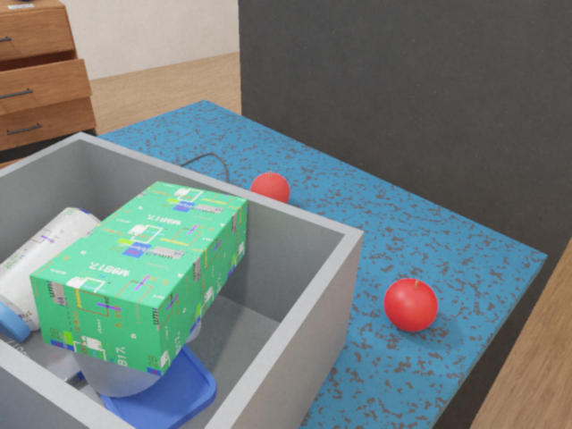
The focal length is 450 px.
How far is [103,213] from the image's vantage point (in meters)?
0.615

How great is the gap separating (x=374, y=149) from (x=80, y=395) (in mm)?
787

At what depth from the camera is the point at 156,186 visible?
457mm

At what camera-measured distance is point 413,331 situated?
1.733 ft

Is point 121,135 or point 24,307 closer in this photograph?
point 24,307

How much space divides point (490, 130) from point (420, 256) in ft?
0.930

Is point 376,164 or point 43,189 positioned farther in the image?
point 376,164

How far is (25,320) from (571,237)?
808mm

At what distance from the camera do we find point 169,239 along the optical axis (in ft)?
1.217

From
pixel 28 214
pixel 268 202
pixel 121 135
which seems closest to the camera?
pixel 268 202

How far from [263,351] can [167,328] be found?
70mm

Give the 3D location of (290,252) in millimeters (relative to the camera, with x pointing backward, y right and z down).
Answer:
(-470, 4, 40)

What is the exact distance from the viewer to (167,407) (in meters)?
0.451

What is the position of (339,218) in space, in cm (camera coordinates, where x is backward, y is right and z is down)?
(-72.0, 8.5, 0.6)

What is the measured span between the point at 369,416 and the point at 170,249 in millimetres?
268

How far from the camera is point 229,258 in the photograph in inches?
16.88

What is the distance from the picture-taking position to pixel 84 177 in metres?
0.577

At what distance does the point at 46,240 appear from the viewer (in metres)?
0.497

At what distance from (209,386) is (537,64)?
0.647 metres

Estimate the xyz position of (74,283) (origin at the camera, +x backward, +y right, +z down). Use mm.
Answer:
(-310, -146, 48)

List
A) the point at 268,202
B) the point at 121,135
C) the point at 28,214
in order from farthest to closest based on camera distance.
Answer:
the point at 121,135 > the point at 28,214 > the point at 268,202

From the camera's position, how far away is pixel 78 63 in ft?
5.902
